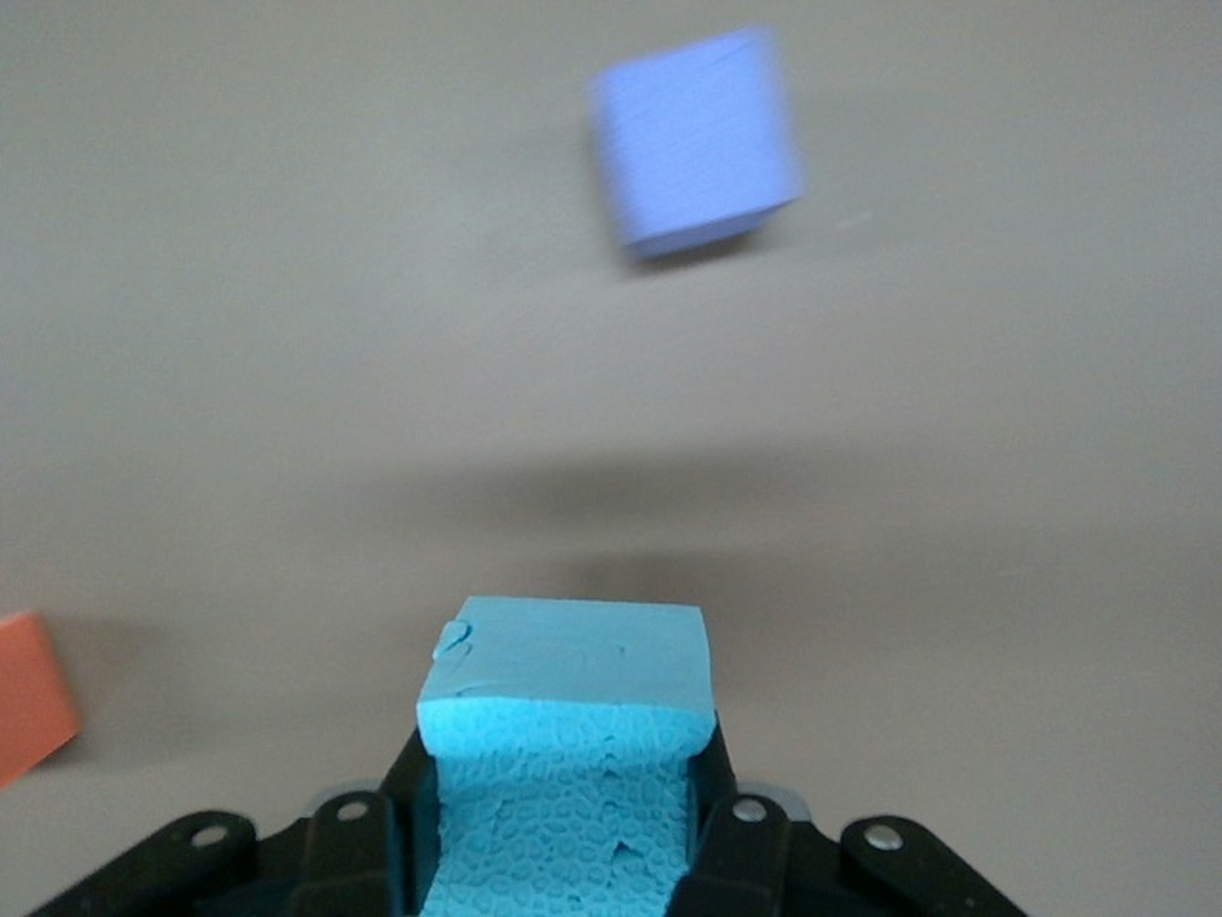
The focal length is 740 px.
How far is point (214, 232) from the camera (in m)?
0.32
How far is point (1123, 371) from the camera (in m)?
0.33
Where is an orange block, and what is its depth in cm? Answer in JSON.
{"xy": [41, 721], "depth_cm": 33.7}
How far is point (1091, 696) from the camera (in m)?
0.36
